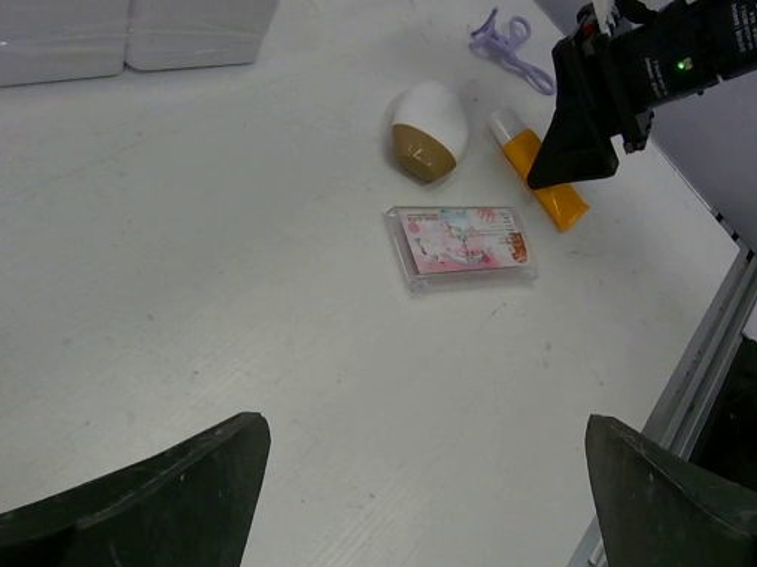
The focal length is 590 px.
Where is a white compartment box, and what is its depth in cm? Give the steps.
Position in the image: (173, 33)
Endpoints: (128, 34), (264, 34)
Span in the image = 264 - 128 = 136 px
Actual span ≈ 8.6 cm
Depth = focal length · actual span / span in the image = 590 · 8.6 / 136 = 37.3 cm
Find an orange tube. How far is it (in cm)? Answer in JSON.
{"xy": [564, 204], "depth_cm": 51.0}
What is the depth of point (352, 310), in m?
0.383
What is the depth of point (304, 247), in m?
0.381
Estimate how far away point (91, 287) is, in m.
0.308
